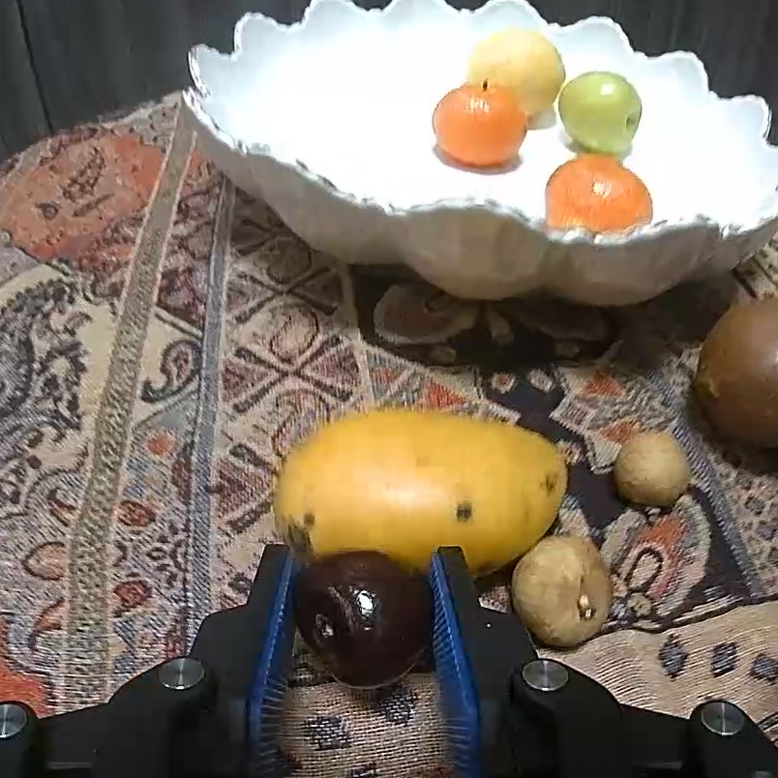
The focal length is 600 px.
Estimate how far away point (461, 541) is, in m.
0.127
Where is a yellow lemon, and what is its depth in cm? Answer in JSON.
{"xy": [516, 58], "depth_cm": 27.9}
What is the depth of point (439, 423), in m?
0.136
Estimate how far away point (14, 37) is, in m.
0.539
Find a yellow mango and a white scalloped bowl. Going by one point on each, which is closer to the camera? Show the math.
Yellow mango: pixel (403, 487), depth ≈ 12.6 cm
White scalloped bowl: pixel (317, 110), depth ≈ 28.9 cm
Compare the depths: 12.6 < 28.9
Closer: yellow mango
